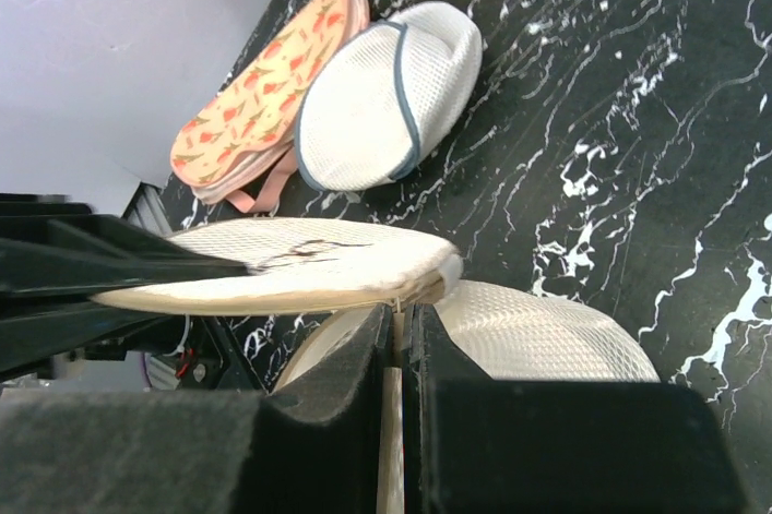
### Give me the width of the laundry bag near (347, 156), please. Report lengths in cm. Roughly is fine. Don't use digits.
Nineteen centimetres.

